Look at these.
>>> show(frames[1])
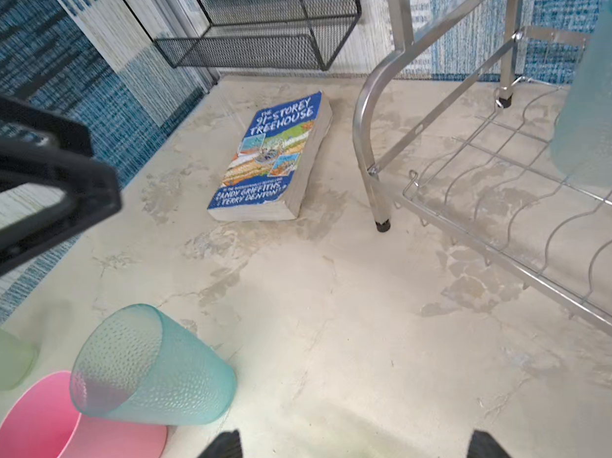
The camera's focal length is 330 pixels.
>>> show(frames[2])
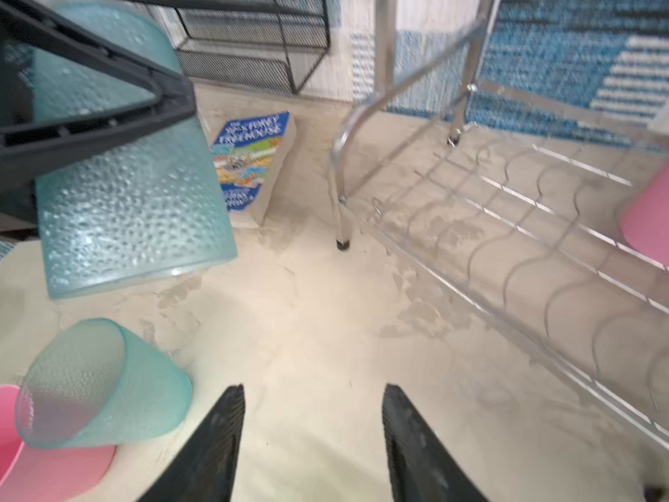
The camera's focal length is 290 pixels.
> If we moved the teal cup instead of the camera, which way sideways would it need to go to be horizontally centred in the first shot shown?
right
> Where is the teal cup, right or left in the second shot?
left
